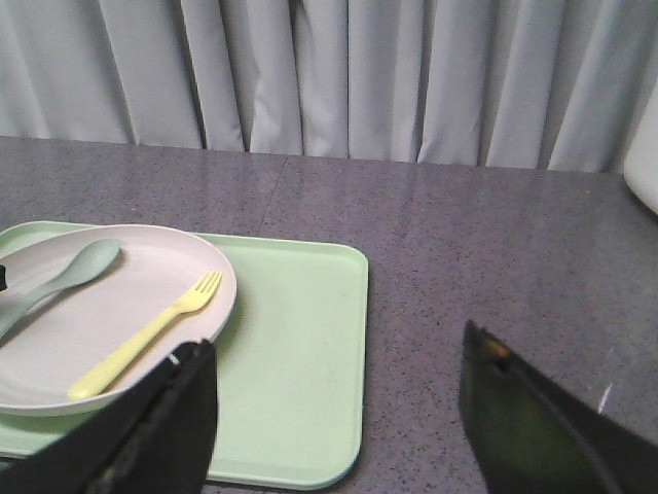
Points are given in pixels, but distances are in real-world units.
Point (177, 141) lies at a distance from point (524, 252) of about 20.1 inches.
As far as I can tell, point (189, 438) is 3.9 inches from the camera.
The straight-line distance between point (264, 398) and point (622, 118) is 24.1 inches.
